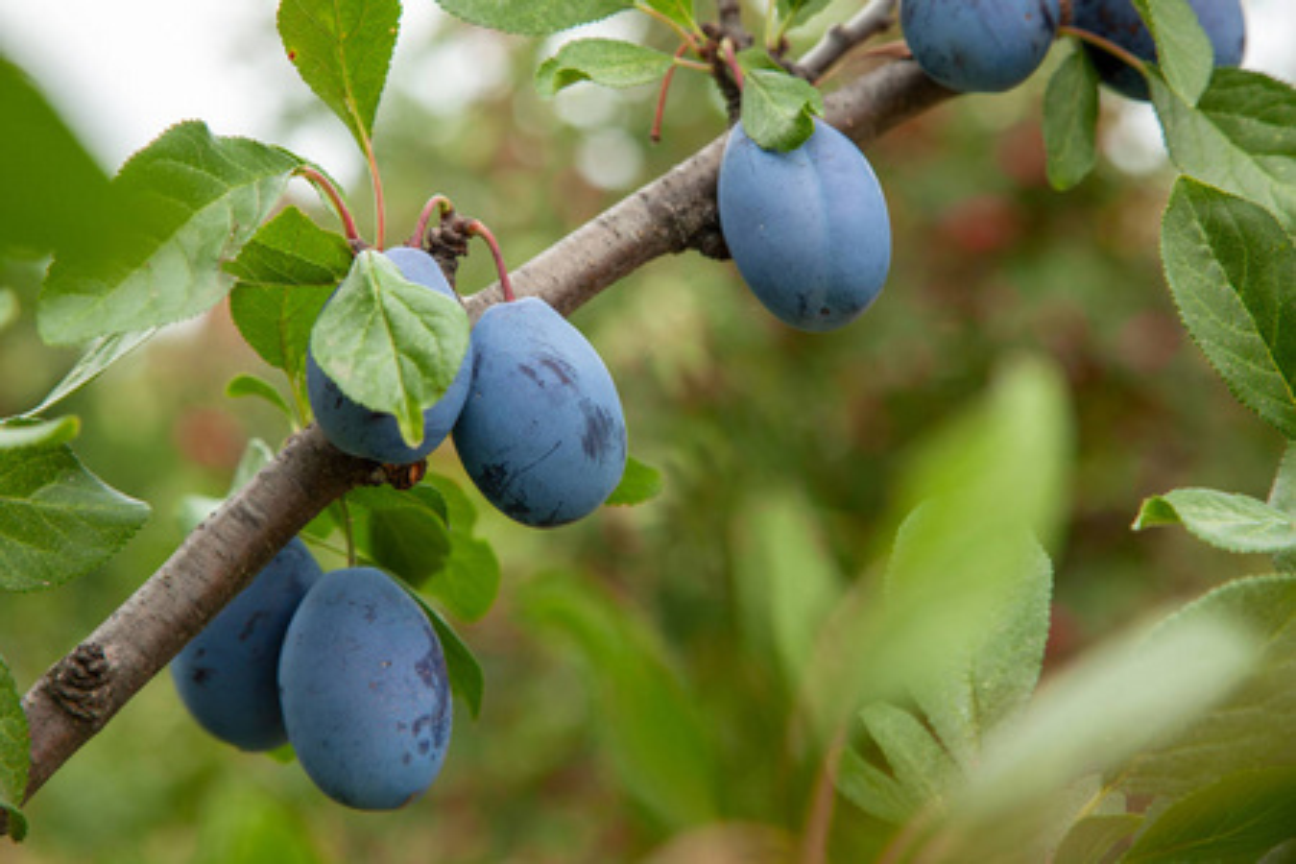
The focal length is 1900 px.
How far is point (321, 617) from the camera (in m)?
0.346
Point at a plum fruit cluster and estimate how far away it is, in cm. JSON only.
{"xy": [505, 410], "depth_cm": 31.5}
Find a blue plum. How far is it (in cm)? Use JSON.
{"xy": [364, 689], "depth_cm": 34.0}
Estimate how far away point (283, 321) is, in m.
0.347
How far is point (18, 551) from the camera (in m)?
0.308
